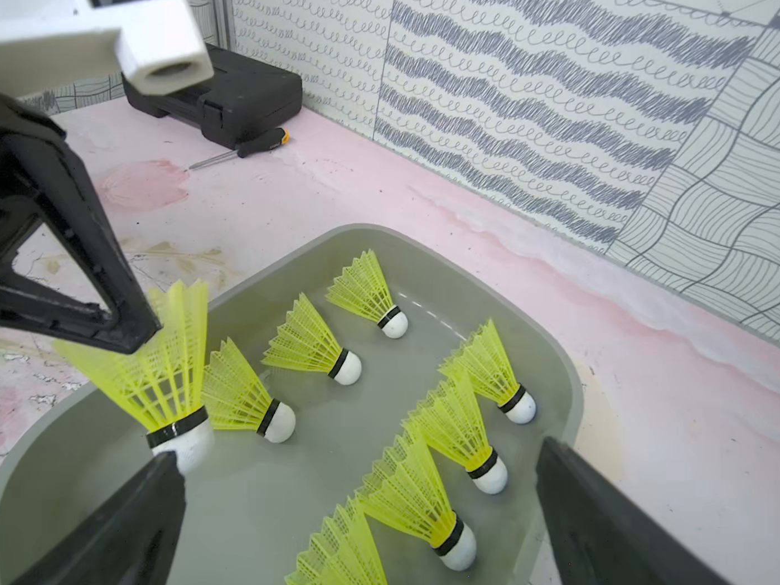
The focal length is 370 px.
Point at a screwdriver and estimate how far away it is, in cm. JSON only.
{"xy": [271, 139], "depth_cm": 57.8}
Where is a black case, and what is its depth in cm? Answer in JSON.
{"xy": [246, 102], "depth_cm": 55.3}
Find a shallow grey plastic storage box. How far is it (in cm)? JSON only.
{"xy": [264, 490], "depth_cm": 26.4}
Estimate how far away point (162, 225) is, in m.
0.442
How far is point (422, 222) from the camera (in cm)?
50.9
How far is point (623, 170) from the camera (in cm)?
47.5
